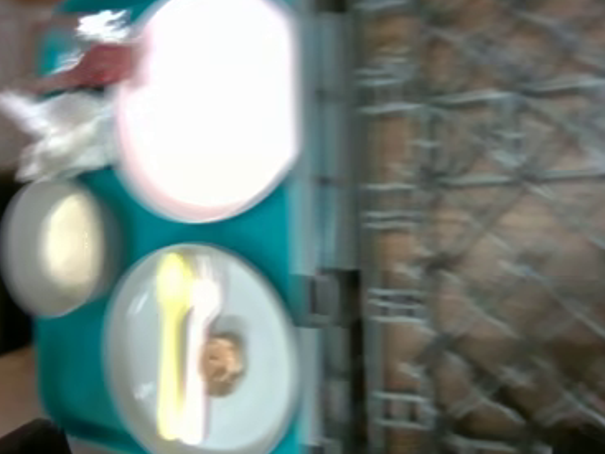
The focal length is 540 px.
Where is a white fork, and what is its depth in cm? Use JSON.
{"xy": [206, 289], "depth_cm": 43.5}
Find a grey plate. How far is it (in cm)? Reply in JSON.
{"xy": [251, 415], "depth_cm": 42.7}
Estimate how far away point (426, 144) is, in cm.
35.3
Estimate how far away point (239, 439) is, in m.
0.432
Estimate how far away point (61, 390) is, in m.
0.525
